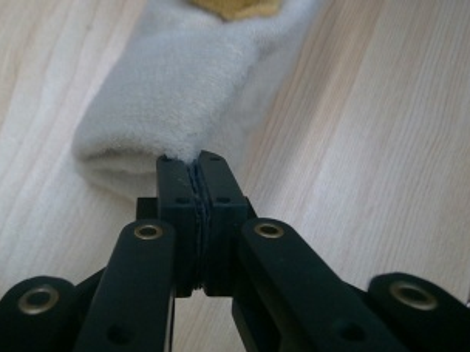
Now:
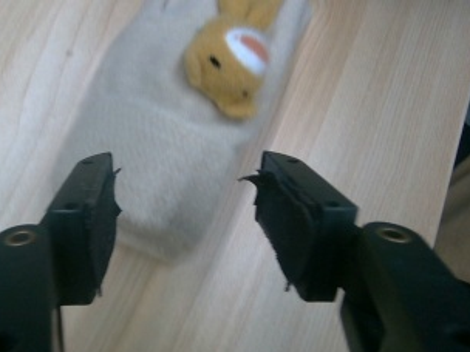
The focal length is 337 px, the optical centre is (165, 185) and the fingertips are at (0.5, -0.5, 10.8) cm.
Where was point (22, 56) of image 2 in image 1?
[43, 32]
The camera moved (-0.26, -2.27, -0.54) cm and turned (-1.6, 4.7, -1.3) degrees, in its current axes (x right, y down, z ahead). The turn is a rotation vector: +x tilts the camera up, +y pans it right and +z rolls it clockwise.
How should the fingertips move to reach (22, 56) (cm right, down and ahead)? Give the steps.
In image 1: (43, 32)
Lens distortion: small
With the camera's turn undone = (43, 32) rotated by (1.6, -4.7, 1.3) degrees = (13, 12)
Disparity in y = 12 − 56 = -44 px
Pixels from centre = 12 − 185 = -173 px
Depth = (focal length × move down − pixels from centre × move ahead) / disparity = (337 × (-2.27) − (-173) × (-0.54)) / (-44) = (-764.99 − 93.42) / (-44) = -858.41 / (-44) = 19.5 cm
Right of the camera ≈ -8.4 cm
Down from the camera ≈ -7.6 cm
From the fingertips = (right, down, depth) − fingertips = (-8.4, -7.6, 19.5) − (0.5, -0.5, 10.8) = (-8.9, -7.1, 8.7) cm
Between the fingers? no
